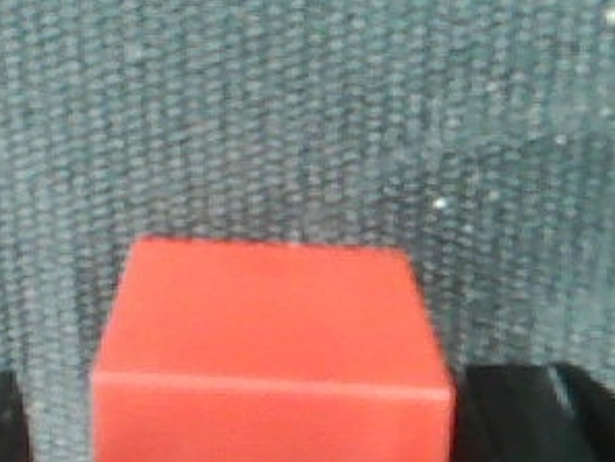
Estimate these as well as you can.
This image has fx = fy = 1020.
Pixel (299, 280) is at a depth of 11.2cm.
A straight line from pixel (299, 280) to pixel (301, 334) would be 1.2cm long.
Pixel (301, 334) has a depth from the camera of 10.2cm.
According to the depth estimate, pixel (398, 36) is 11.2cm from the camera.
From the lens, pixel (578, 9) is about 11.1cm away.
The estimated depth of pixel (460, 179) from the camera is 11.8cm.
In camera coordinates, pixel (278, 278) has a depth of 11.3cm.
